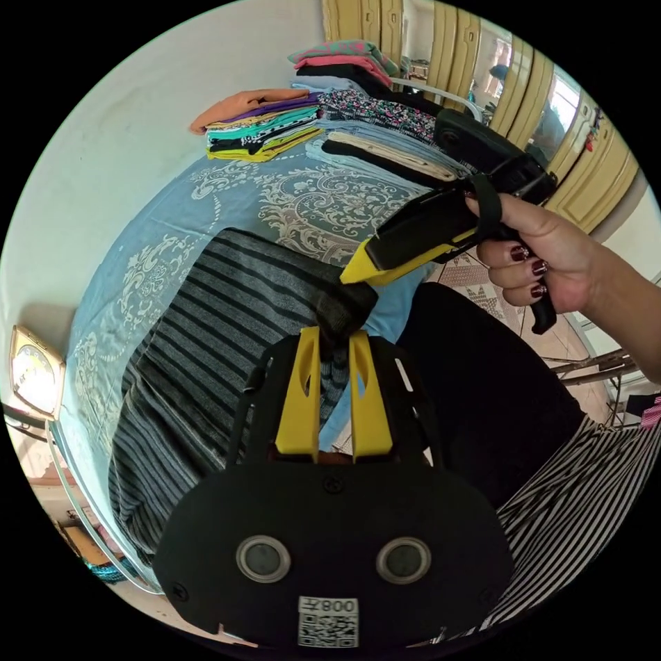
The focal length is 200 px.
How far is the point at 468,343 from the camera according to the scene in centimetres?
27.7

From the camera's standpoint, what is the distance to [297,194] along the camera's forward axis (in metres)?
0.47

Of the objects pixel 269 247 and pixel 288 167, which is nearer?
pixel 269 247

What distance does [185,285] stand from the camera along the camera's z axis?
0.32m

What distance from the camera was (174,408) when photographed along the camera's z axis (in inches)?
10.37

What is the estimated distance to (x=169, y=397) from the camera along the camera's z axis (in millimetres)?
272

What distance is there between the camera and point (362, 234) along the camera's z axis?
41.7 centimetres

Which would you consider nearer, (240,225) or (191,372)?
(191,372)

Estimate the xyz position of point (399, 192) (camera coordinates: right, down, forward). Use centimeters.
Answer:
(19.6, -39.8, 46.5)

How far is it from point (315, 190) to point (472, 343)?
1.775ft

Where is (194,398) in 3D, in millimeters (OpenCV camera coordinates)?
(-238, 116, 281)

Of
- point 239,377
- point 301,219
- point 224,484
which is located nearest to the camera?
point 224,484

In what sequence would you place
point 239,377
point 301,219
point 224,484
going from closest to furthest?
point 224,484 → point 239,377 → point 301,219

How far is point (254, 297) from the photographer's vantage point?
315mm

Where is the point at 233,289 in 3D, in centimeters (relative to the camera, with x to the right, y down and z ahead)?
(-17.1, -7.4, 32.0)

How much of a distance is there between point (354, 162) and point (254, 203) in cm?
33.4

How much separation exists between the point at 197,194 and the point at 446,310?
879 millimetres

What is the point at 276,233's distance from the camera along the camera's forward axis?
16.98 inches

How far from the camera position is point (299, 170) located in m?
0.51

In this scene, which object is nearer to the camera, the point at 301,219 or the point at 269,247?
the point at 269,247

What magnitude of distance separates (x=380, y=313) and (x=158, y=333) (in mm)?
451

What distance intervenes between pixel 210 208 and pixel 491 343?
80.4 centimetres

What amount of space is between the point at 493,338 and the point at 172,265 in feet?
2.53
